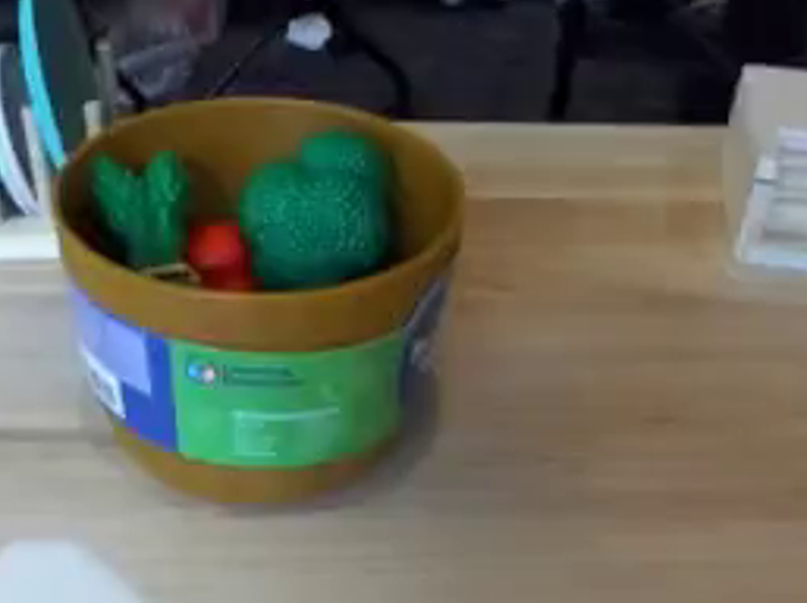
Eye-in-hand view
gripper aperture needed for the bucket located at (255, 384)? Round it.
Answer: About 12 centimetres.
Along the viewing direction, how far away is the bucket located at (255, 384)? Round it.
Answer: About 36 centimetres.
